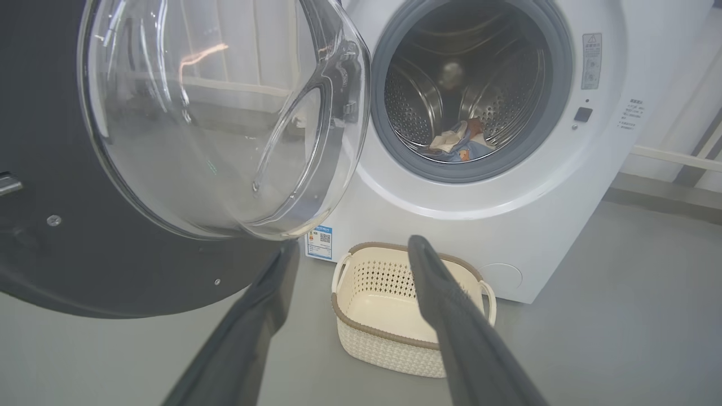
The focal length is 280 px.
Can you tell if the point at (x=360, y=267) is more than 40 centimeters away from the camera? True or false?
true

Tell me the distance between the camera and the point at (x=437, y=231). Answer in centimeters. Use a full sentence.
In this image, the depth of the point at (x=437, y=231) is roughly 59.0 centimeters.

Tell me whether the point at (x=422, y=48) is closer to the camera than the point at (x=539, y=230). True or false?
false

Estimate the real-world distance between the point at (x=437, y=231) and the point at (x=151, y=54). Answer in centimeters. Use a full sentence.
The point at (x=437, y=231) and the point at (x=151, y=54) are 53.9 centimeters apart.

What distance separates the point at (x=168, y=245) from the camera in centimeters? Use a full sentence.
Along the camera's viewing axis, the point at (x=168, y=245) is 24.0 centimeters out.

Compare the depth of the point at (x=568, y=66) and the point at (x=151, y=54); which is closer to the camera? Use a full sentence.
Between the point at (x=568, y=66) and the point at (x=151, y=54), the one that comes first in depth is the point at (x=151, y=54).

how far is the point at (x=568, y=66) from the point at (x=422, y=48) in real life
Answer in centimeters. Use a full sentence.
The estimated distance from the point at (x=568, y=66) to the point at (x=422, y=48) is 36.7 centimeters.

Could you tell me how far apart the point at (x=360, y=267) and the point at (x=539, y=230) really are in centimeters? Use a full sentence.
The estimated distance from the point at (x=539, y=230) to the point at (x=360, y=267) is 37.1 centimeters.

